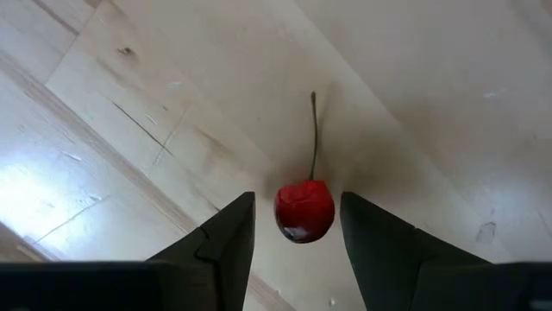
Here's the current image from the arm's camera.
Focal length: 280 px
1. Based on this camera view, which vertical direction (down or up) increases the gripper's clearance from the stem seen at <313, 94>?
down
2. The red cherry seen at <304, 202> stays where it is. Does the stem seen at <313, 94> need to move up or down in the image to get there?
down
